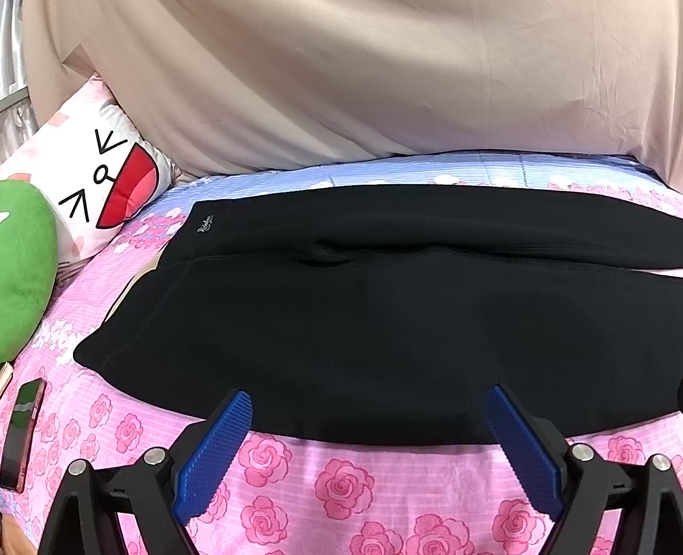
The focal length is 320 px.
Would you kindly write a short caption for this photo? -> A robot gripper reaches toward a black garment laid out on a floral bed.
Find the distance between the beige sheet at pixel (369, 68) and the camera. [inches] -> 14 inches
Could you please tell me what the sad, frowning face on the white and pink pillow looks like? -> The face is actually cheerful, with squeezed-shut eyes and a wide-open red mouth.
How far is the pink rose bedsheet at pixel (349, 489) from where the picture was taken? [inches] -> 6 inches
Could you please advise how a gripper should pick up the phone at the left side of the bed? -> Grip it gently by its long side edges, avoiding pressure on the screen.
